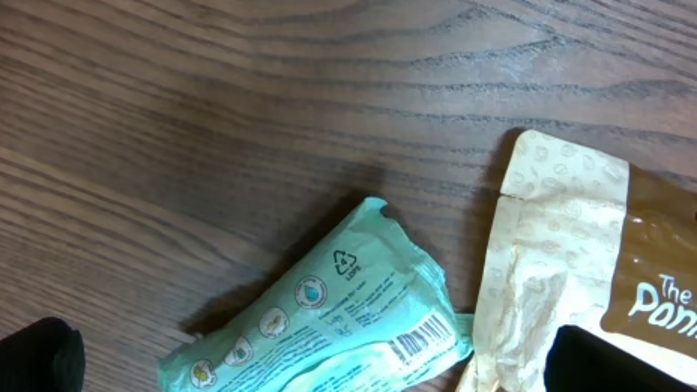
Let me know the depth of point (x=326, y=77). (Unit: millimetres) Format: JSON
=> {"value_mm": 197}
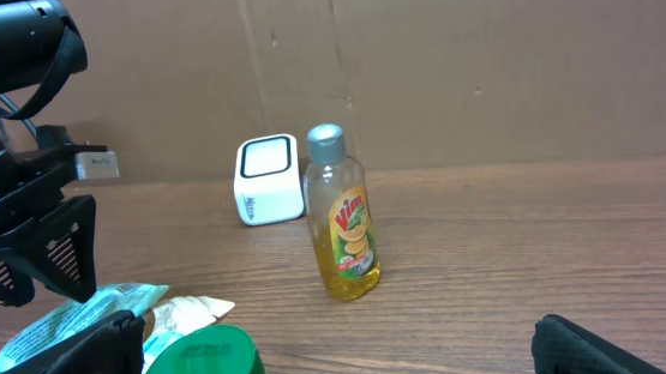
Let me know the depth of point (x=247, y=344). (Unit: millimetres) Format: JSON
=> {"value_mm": 232}
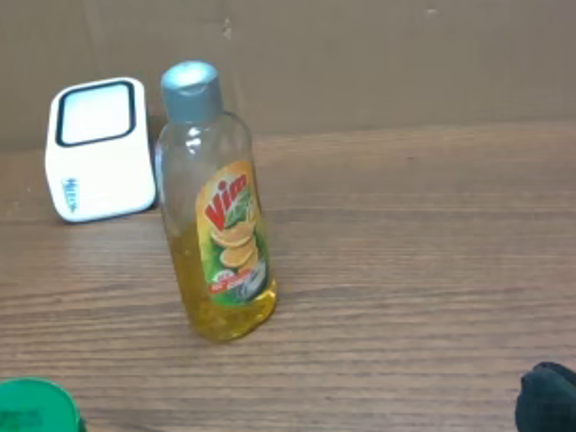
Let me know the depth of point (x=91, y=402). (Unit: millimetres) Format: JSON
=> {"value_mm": 345}
